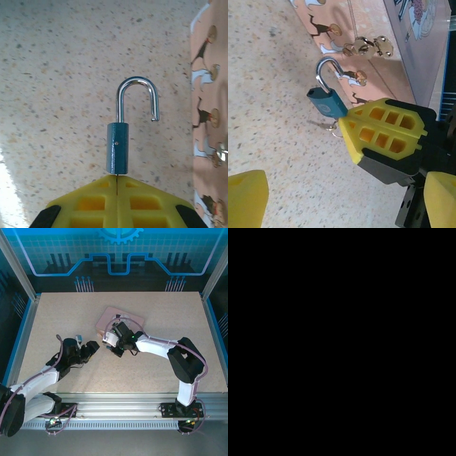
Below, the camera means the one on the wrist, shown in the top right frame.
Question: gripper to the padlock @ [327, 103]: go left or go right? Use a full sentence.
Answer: The padlock @ [327, 103] is positioned to the gripper's left.

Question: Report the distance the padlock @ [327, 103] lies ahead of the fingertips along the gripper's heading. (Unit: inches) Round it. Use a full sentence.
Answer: The padlock @ [327, 103] lies ahead of the gripper tips, along the gripper axis, by 3 in.

